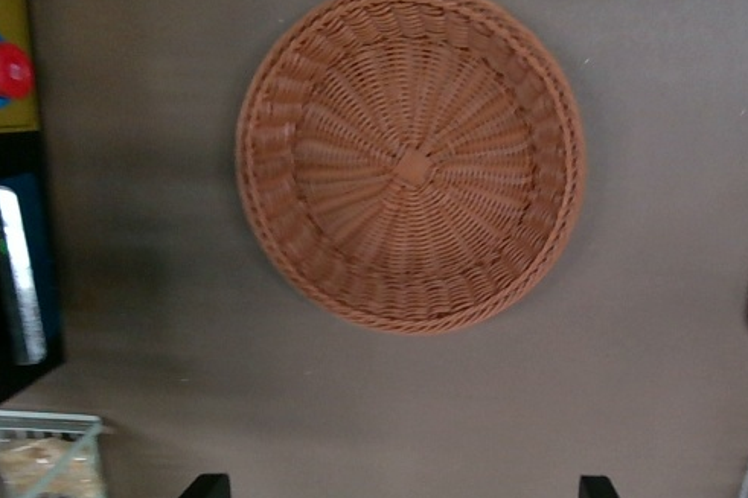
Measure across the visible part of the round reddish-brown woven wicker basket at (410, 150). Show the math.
Actual span ≈ 29.2 cm
Opposite edges: (238, 157), (584, 157)
Span in pixels = 584 - 238 = 346 px
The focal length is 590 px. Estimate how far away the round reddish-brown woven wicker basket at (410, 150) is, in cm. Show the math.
Depth = focal length * actual span / span in pixels = 590 * 29.2 / 346 = 49.8 cm
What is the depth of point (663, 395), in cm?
63.0
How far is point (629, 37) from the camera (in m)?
0.507
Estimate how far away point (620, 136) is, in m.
0.537
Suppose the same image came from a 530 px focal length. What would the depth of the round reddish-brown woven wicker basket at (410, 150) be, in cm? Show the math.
Depth = focal length * actual span / span in pixels = 530 * 29.2 / 346 = 44.7 cm
